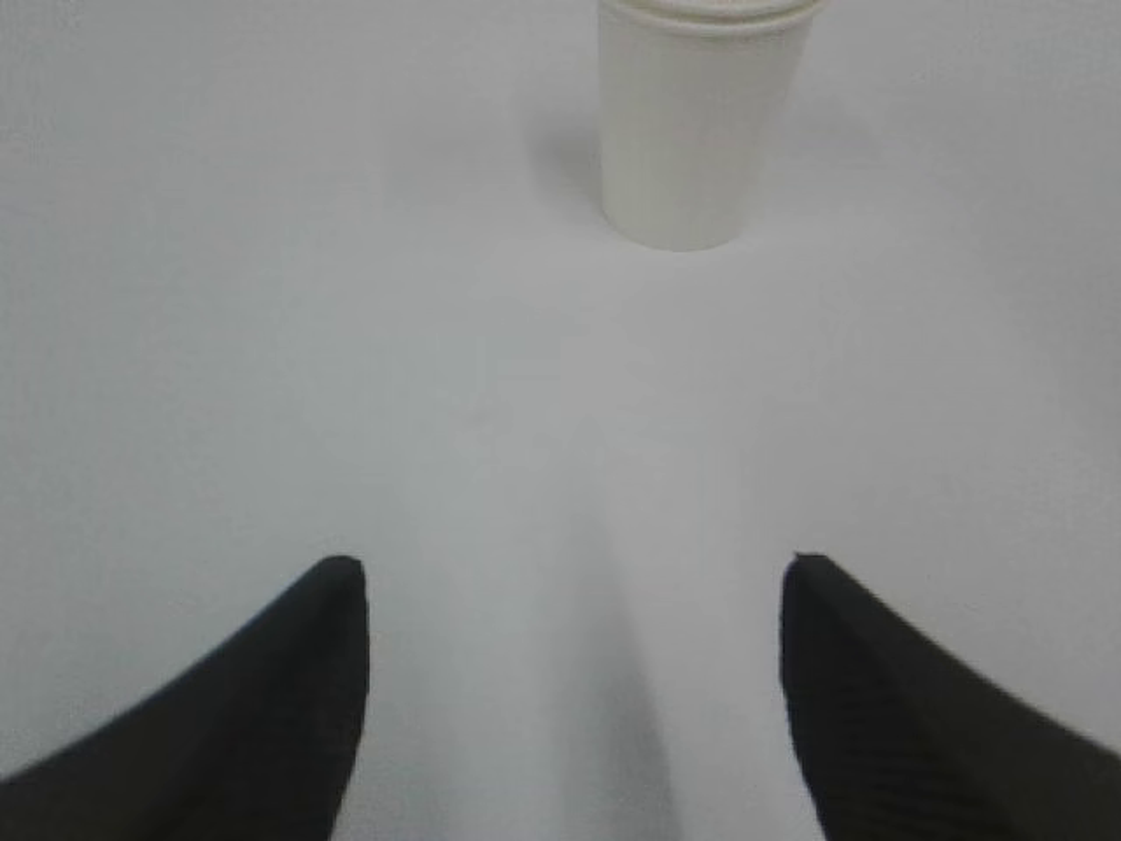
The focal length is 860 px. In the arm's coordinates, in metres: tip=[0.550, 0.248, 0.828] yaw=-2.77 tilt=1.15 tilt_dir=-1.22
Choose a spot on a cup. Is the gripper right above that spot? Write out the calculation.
Cup: at (694, 70)
Spot straight below the gripper: (551, 811)
Error right in the picture ≈ 0.034 m
Error up in the picture ≈ 0.178 m
Picture right, in the arm's axes = (cos(yaw), sin(yaw)) = (cos(-2.77), sin(-2.77)) = (-0.932, -0.363)
Picture up, in the arm's axes = (-sin(yaw), cos(yaw)) = (0.363, -0.932)
Move = error right × picture right + error up × picture up = 0.034 × (-0.932, -0.363) + 0.178 × (0.363, -0.932) = (0.033, -0.178) m
Target = tip + move = (0.550, 0.248) + (0.033, -0.178) = (0.583, 0.070) m
Length of the move = √(0.033² + (-0.178)²) = 0.181 m
Lined up (within 0.02 m)? 0.181 ≥ 0.02, so no
